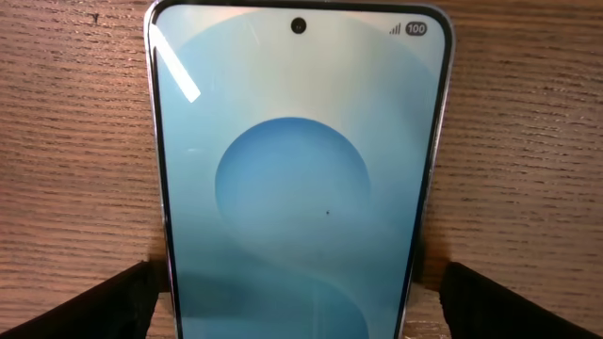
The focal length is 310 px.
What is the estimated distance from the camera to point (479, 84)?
3.22 inches

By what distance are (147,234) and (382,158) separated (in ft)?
0.246

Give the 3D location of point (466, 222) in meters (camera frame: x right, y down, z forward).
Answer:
(0.051, 0.016, 0.094)

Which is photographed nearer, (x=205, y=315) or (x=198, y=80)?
(x=198, y=80)

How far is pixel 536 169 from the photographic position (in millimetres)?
89

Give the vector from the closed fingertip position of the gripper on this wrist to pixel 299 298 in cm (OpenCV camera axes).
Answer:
(0.0, 0.7, 0.1)

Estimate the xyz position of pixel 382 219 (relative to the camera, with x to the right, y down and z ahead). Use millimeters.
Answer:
(23, 14, 89)

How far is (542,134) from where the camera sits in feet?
0.281

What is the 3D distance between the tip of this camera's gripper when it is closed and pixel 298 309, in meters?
0.011

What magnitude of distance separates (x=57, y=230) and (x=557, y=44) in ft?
0.503

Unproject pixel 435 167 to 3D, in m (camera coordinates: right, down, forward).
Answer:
(0.039, -0.001, 0.089)

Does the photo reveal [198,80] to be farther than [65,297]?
No

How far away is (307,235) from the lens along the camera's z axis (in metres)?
0.090

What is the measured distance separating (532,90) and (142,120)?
10.8 centimetres

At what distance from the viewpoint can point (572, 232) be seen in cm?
9.5

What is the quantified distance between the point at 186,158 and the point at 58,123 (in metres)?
0.038

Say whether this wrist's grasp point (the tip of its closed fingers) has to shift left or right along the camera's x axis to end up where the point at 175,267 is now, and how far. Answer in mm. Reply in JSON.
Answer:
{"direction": "left", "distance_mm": 38}

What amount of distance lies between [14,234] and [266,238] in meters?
0.080

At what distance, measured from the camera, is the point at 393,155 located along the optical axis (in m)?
0.084

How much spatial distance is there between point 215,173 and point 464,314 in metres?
0.079

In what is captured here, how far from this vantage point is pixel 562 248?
0.097 metres

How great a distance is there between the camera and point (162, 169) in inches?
3.37

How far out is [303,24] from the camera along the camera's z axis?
0.074 m
